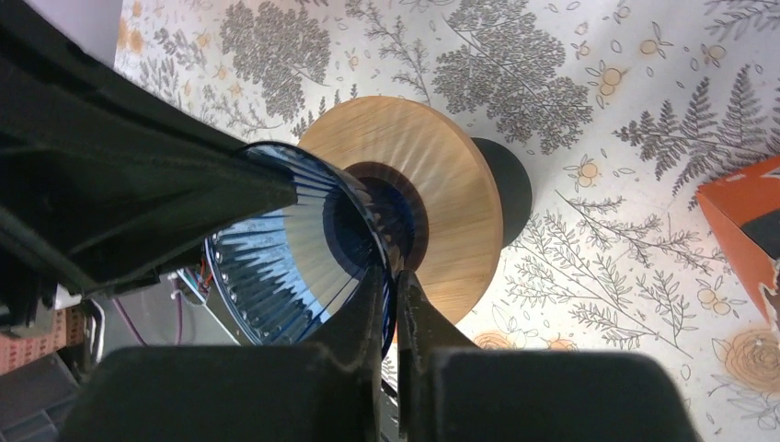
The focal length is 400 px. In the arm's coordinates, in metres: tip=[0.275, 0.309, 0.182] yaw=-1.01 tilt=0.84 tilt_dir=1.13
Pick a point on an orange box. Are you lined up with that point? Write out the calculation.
Orange box: at (738, 198)
Where the gripper would land if it went straight down: (430, 254)
Offset right in the picture ≈ 0.118 m
Offset up in the picture ≈ 0.022 m
Picture right, in the arm's axes = (cos(yaw), sin(yaw)) = (cos(-1.01), sin(-1.01)) = (0.532, -0.847)
Picture up, in the arm's axes = (-sin(yaw), cos(yaw)) = (0.847, 0.532)
Move = offset right × picture right + offset up × picture up = 0.118 × (0.532, -0.847) + 0.022 × (0.847, 0.532) = (0.081, -0.088) m
Goal = tip + move = (0.275, 0.309) + (0.081, -0.088) = (0.356, 0.221) m
Length of the move = √(0.081² + (-0.088)²) = 0.120 m
Lined up (within 0.02 m)? 0.120 ≥ 0.02, so no
